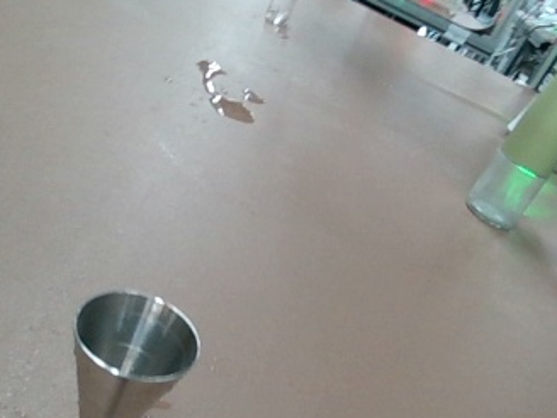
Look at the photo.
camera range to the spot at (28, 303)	0.399 m.
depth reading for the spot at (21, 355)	0.363 m.
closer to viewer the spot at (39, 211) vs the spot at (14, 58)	The spot at (39, 211).
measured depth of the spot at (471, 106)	1.387 m.
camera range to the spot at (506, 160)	0.833 m.
